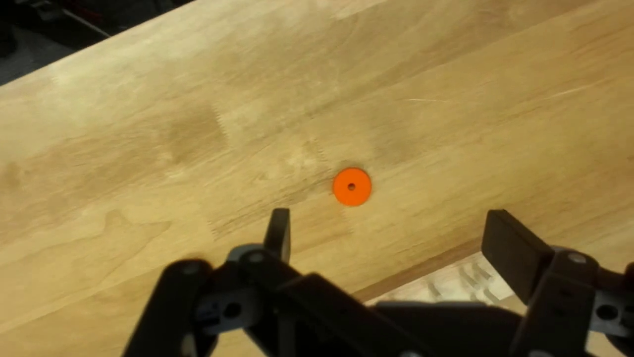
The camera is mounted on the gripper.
* **the orange disk at pixel (350, 184) grip opening:** 3.8 cm
* **the orange disk at pixel (350, 184) camera range:** 36.1 cm
